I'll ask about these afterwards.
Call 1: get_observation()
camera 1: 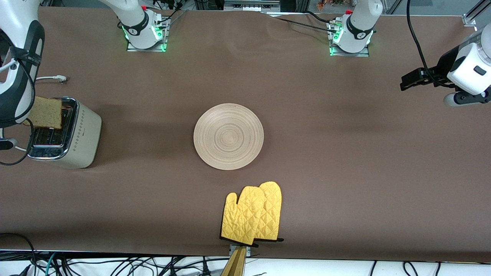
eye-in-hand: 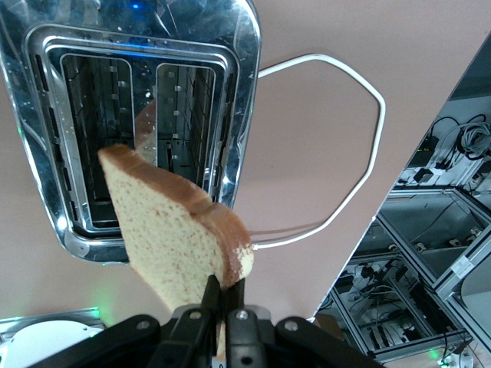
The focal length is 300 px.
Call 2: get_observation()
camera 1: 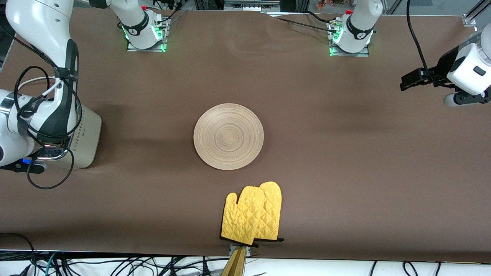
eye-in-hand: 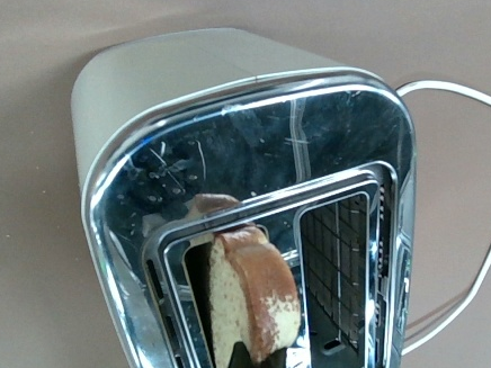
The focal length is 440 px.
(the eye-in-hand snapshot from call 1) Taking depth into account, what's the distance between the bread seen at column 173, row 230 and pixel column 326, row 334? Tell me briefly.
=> Roughly 99 millimetres in a straight line.
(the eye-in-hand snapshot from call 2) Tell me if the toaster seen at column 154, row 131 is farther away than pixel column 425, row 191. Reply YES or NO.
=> NO
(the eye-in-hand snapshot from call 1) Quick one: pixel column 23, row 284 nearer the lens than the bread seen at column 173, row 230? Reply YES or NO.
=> NO
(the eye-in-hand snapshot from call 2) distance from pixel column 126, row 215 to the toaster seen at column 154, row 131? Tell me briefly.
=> Looks like 32 millimetres.
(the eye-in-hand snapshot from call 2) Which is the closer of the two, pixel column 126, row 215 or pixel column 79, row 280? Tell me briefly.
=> Going with pixel column 126, row 215.
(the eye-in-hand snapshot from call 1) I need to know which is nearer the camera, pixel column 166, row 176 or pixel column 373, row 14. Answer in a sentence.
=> It looks like pixel column 166, row 176 is nearer.
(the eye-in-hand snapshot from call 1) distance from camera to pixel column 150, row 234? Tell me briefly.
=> Maybe 190 millimetres.
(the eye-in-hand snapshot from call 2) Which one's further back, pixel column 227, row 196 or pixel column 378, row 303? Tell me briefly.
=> Pixel column 378, row 303.
